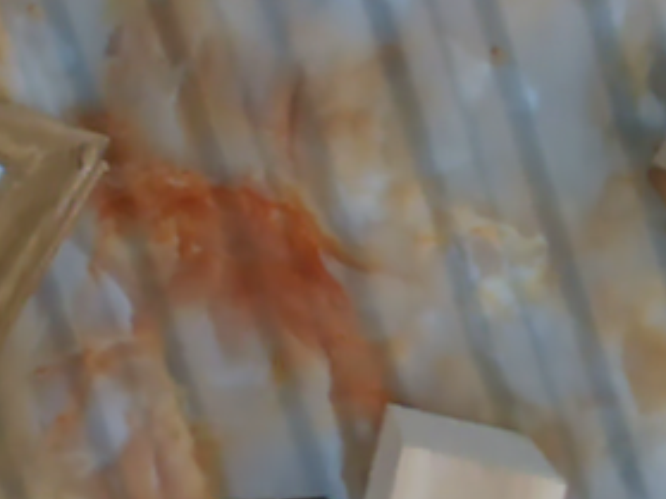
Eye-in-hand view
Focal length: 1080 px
How far would I have to move to get from point (430,302) to point (134,309) in a straight line (cm)? Spell it out. Answer: twelve centimetres
Give me the depth of point (593,407). Give it in cm. Spell it out. Answer: forty-four centimetres
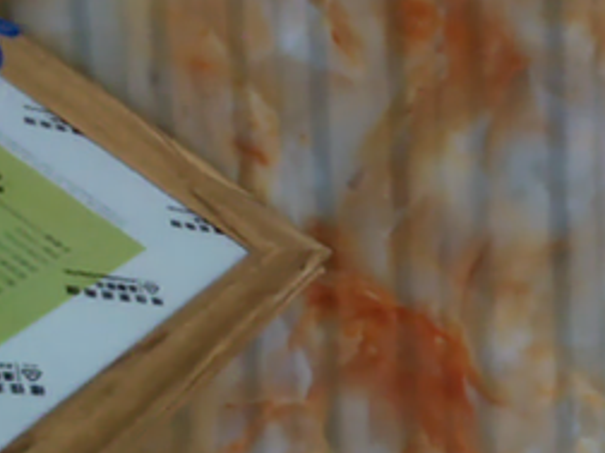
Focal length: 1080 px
How far would I have to move to get from point (111,44) to point (282,176) in a straight line (cm)? Spell it out. Answer: eleven centimetres
Give me the depth of point (438,272). Give it in cm. Spell it out. Answer: fifty-four centimetres
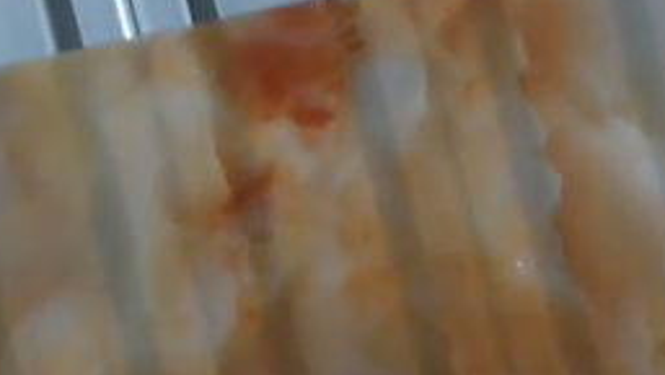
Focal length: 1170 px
How far would I have to move to get from point (324,327) to point (570,89) in a straight line (cm)? Spell it out. Answer: ten centimetres
Give me the depth of point (324,327). Give it in cm. Spell it out. Answer: thirty-three centimetres
